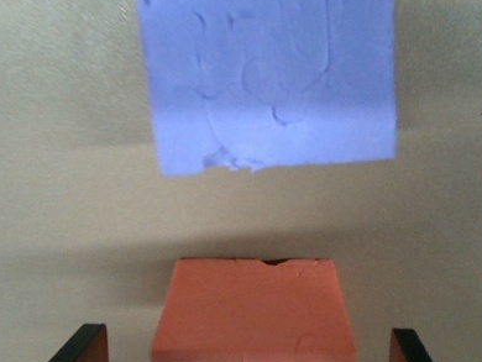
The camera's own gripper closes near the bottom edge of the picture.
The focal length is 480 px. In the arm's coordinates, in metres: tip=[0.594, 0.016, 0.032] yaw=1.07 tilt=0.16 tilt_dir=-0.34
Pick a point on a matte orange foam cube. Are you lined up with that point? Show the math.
Matte orange foam cube: pixel (252, 356)
Spot straight below the gripper: (249, 355)
Gap right in the picture ≈ 0.002 m
Gap up in the picture ≈ 0.013 m
Picture right, in the arm's axes = (cos(yaw), sin(yaw)) = (cos(1.07), sin(1.07)) = (0.480, 0.877)
Picture up, in the arm's axes = (-sin(yaw), cos(yaw)) = (-0.877, 0.480)
Move = gap right × picture right + gap up × picture up = 0.002 × (0.480, 0.877) + 0.013 × (-0.877, 0.480) = (-0.010, 0.008) m
New position = tip + move = (0.594, 0.016) + (-0.010, 0.008) = (0.584, 0.024) m
Distance to move = √((-0.010)² + 0.008²) = 0.013 m
Lined up (within 0.02 m)? 0.013 < 0.02, so yes
